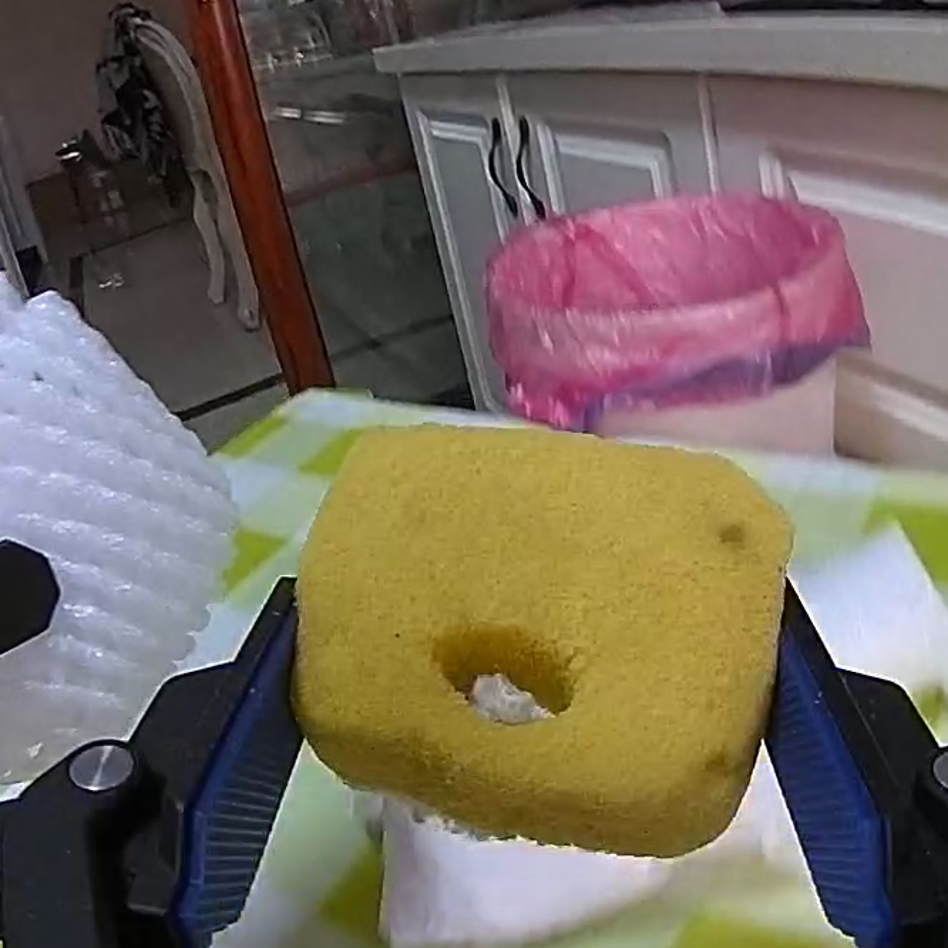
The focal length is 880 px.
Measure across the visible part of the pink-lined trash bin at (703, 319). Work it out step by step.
Physical span ~ 24.4 cm
Edges: (488, 296), (867, 332)
Apparent span = sqrt((867 - 488)**2 + (332 - 296)**2) = 381 px
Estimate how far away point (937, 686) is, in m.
0.271
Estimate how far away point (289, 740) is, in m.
0.102
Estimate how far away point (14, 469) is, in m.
0.146
